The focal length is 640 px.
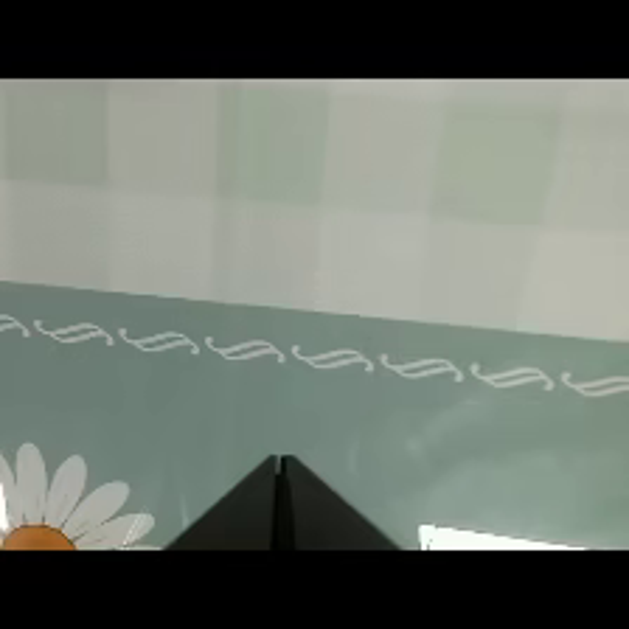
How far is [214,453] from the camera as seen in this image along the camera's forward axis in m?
0.287

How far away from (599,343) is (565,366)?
0.015 m

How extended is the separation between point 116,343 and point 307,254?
90 mm

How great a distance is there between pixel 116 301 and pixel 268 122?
9.5cm

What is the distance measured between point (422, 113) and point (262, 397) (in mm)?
128

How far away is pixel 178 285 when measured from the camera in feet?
0.855

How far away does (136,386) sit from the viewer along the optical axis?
27.9 centimetres

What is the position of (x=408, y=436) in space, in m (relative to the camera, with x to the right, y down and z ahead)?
(0.058, 0.037, 0.275)

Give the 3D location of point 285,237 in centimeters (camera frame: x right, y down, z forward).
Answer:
(0.5, -4.3, 24.9)

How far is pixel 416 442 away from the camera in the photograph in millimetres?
276

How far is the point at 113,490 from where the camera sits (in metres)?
0.299

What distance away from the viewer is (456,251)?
0.803ft

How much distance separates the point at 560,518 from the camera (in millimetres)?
283

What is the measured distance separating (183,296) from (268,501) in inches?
4.93

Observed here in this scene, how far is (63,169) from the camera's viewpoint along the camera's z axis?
24.8 cm

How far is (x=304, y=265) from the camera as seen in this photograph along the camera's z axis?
252 millimetres

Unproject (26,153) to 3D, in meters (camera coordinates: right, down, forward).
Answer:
(-0.094, -0.075, 0.247)
